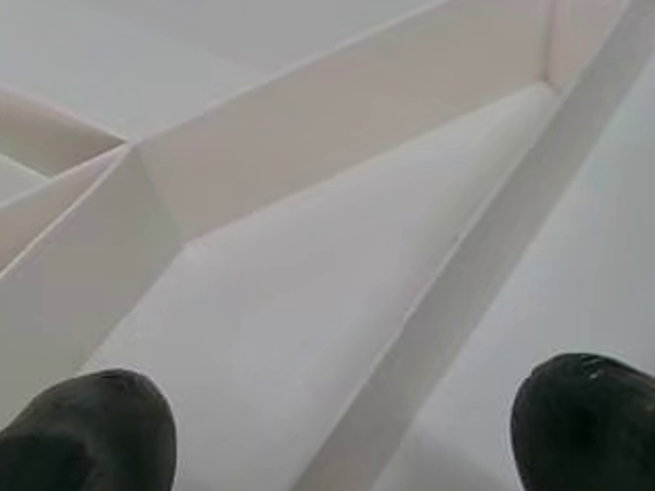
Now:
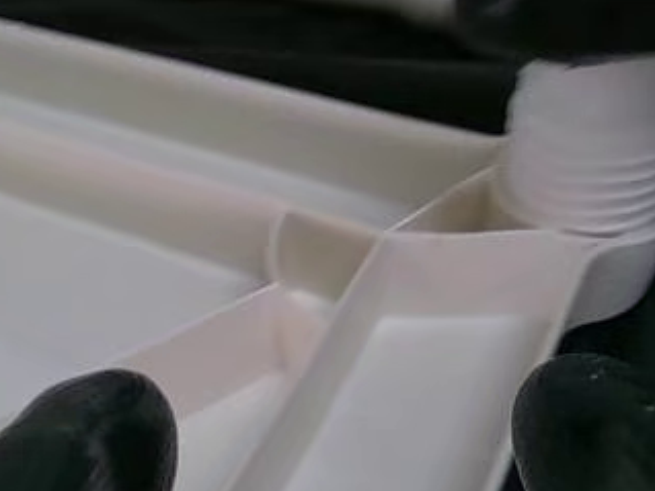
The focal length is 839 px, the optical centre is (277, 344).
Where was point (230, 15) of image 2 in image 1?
out of view
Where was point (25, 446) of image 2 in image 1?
on the gripper
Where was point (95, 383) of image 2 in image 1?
on the gripper
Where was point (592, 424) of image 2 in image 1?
on the gripper
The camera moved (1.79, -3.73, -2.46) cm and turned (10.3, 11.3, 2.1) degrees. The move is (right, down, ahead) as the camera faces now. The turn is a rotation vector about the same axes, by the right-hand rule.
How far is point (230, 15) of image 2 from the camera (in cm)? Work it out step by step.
In image 1: out of view, so can't triangulate
Estimated depth ≈ 36.7 cm
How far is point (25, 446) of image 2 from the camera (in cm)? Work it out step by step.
In image 1: it moves with the camera, so can't triangulate
Estimated depth ≈ 7.6 cm
